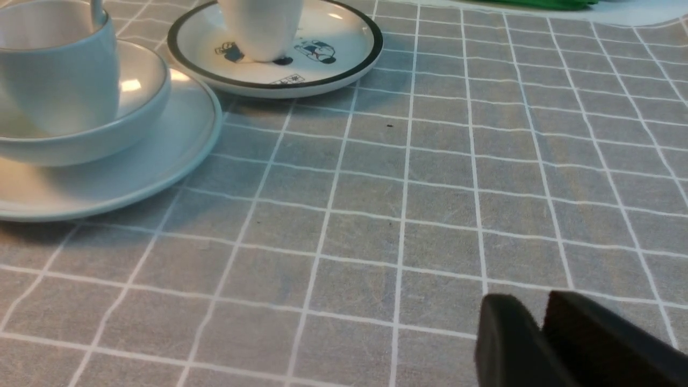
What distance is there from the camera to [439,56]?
0.45 metres

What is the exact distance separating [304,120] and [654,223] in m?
0.24

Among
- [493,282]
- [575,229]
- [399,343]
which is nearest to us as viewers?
[399,343]

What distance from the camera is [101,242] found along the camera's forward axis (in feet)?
0.89

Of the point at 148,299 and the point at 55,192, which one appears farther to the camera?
the point at 55,192

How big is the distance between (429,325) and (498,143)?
0.17 meters

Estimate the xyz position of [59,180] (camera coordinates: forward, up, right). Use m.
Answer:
(0.294, 0.013, -0.176)

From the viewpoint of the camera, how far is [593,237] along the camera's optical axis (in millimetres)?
293

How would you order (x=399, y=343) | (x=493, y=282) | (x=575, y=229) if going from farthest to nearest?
(x=575, y=229)
(x=493, y=282)
(x=399, y=343)

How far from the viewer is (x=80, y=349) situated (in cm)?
22.8

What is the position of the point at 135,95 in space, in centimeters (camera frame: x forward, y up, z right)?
(33.6, 7.4, -14.9)

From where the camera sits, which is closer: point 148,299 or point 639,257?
point 148,299

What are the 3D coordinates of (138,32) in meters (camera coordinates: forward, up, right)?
(0.443, 0.154, -0.194)

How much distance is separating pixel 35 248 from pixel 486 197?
0.27 metres

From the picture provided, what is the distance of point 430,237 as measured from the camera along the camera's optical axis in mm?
287

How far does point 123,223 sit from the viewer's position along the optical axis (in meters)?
0.28

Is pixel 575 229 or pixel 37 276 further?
pixel 575 229

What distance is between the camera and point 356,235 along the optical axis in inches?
11.22

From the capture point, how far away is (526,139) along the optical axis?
36.1 cm

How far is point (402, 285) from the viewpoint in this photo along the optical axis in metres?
0.26

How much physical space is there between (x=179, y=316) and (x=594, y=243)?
0.772 feet

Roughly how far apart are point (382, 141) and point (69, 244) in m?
0.21

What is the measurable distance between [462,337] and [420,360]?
2.6 cm
